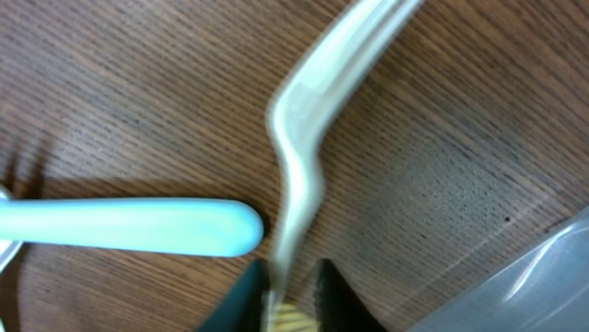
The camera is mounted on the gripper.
### After turning this image 90 degrees to the right, is the pale handle at (129, 226) in the top or bottom half?
A. bottom B. top
B

### If a loop walks image rows from top to bottom, which of the pale handle at (129, 226) or the white fork at (299, 166) does it hit last?
A. the white fork B. the pale handle
B

### With y growing downward, would a filter keeping objects whose y is smaller than the y of the white fork at (299, 166) keep the pale handle at (129, 226)?
A. no B. yes
A

### Which direction in the picture, left or right, would the pale handle at (129, 226) travel if it were pushed directly toward the gripper?
A. right B. left
A

